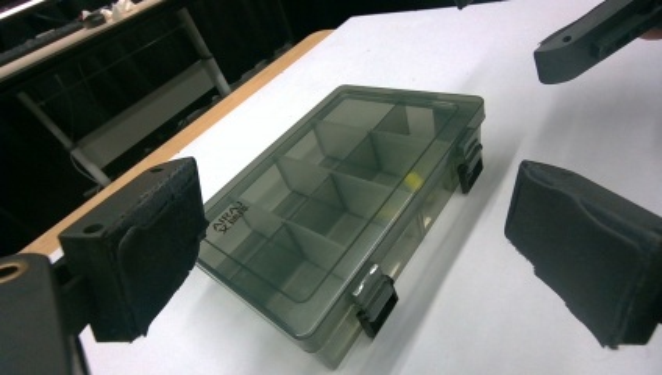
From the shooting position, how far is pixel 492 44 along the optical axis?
38.7cm

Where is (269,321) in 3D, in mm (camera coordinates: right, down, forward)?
(-29, 65, 163)

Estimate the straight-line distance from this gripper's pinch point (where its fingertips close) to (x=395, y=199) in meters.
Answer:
0.083

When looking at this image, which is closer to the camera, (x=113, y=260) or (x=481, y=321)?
(x=113, y=260)

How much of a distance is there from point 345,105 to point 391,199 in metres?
0.135

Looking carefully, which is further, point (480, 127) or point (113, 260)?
point (480, 127)

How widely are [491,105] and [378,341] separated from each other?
0.758ft

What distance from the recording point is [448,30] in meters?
0.450

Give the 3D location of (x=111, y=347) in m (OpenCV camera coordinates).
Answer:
(-0.151, 0.111, 0.232)

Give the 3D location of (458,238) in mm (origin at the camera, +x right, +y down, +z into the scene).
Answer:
(82, 33, 214)

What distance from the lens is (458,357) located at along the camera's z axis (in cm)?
16.5

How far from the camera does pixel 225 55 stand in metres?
1.888

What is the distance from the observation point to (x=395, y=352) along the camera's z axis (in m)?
0.175

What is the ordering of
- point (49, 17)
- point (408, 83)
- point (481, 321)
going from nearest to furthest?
1. point (481, 321)
2. point (408, 83)
3. point (49, 17)

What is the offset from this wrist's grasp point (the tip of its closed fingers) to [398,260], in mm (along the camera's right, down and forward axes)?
(30, 36, 86)

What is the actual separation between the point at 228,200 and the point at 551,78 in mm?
201

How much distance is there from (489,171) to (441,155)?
6.4 cm

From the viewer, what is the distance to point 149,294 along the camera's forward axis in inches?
2.79

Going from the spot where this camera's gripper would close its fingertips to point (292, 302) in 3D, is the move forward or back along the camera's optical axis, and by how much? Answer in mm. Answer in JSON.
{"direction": "forward", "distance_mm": 49}

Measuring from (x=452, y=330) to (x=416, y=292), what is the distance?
2.8 cm

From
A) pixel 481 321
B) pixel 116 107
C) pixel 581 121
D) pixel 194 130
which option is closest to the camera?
pixel 481 321

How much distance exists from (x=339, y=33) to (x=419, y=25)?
0.140 meters

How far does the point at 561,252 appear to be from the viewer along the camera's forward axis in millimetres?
73

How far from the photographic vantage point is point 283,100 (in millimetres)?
442

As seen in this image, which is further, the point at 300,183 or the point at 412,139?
the point at 300,183

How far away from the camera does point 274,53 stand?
7.256ft

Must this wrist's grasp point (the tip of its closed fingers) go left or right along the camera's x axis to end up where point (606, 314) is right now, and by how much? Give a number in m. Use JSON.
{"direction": "right", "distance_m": 0.042}
